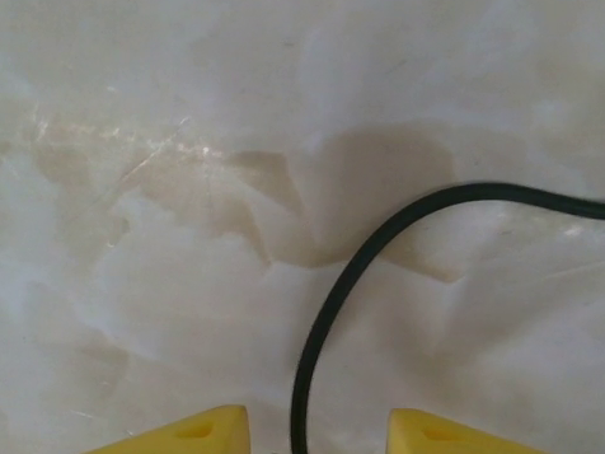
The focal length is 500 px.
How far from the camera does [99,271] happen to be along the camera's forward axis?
94 mm

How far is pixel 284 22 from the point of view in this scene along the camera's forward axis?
0.285ft

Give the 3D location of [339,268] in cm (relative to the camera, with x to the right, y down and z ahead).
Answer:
(0.7, 0.8, 9.4)

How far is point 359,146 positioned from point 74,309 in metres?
0.062

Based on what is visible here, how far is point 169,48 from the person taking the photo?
8.8cm

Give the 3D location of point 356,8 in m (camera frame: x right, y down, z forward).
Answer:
(0.009, -0.037, 0.086)

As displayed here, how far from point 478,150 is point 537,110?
0.012 metres

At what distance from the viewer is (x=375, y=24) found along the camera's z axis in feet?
0.285

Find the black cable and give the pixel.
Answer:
[350, 282]

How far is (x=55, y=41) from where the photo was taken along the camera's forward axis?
8.8 cm

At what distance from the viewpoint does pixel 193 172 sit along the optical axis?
0.299ft

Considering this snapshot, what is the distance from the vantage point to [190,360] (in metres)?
0.097

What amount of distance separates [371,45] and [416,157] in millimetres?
21

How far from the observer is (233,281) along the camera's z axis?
94 mm

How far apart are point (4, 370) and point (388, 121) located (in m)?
0.088
